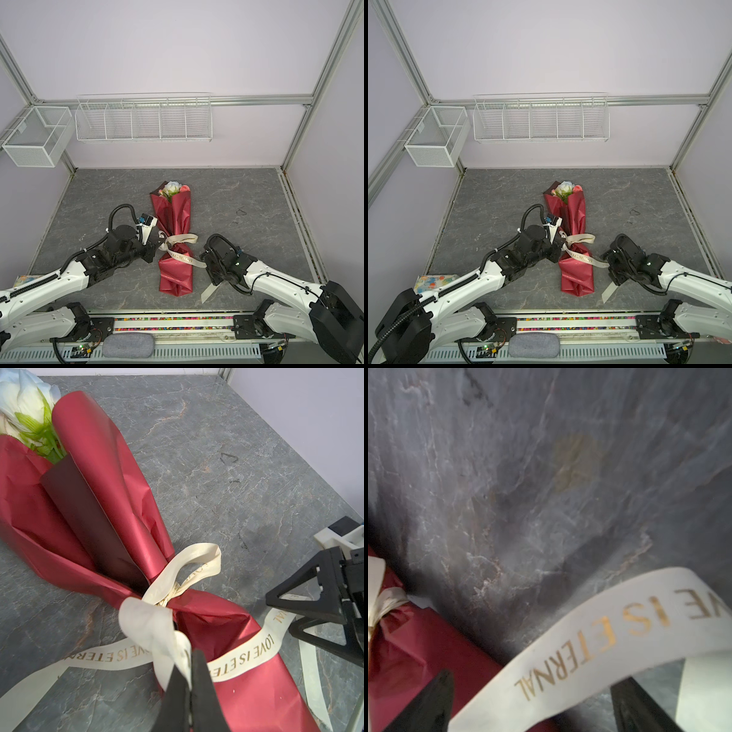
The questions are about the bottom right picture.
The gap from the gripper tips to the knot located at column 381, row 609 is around 128 millimeters.
